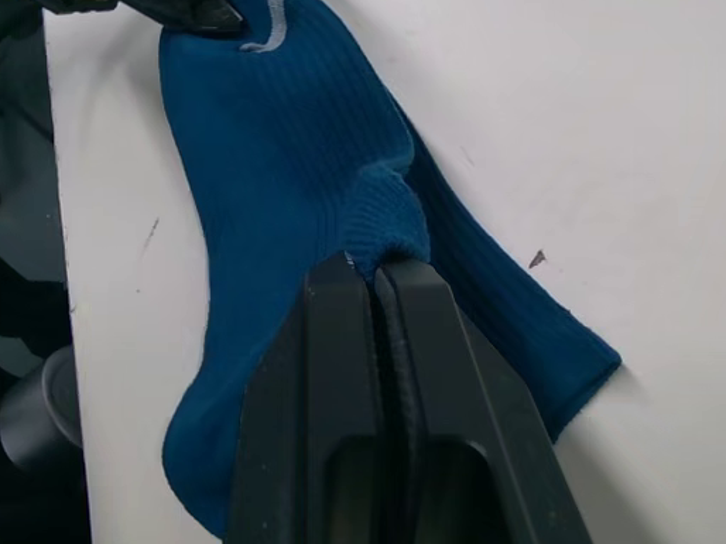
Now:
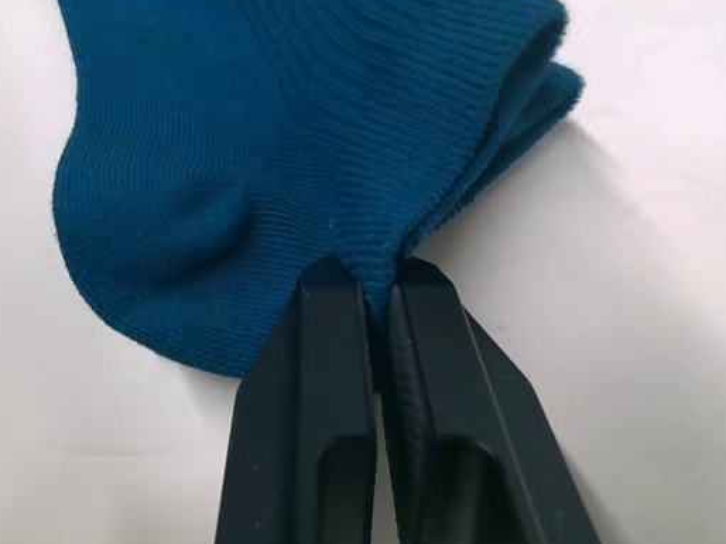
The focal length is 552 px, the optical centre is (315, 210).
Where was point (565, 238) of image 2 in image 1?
[628, 406]
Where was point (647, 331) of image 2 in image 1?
[701, 487]
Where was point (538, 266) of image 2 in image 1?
[607, 429]
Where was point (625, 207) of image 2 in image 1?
[676, 381]
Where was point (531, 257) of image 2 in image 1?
[601, 422]
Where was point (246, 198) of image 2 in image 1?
hidden
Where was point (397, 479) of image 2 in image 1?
on the gripper
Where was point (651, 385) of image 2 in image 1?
[708, 533]
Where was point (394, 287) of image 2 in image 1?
on the gripper
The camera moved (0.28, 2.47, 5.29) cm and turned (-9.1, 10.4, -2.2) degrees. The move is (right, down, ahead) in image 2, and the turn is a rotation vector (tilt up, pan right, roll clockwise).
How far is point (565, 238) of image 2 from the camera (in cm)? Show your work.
Same point in image 1: (628, 406)
Lens distortion: small
With the camera's turn undone = (628, 406) rotated by (9.1, -10.4, 2.2) degrees = (492, 309)
Shift in x = 492 - 565 = -73 px
Pixels from centre = 492 - 315 = 177 px
Depth = (focal length * move right - pixels from centre * move ahead) / shift = (552 * 0.28 - 177 * 5.29) / (-73) = (154.56 - 936.33) / (-73) = -781.77 / (-73) = 10.7 cm
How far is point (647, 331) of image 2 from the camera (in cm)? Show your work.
Same point in image 1: (701, 487)
Lens distortion: too large to triangulate
Estimated depth: about 10.3 cm
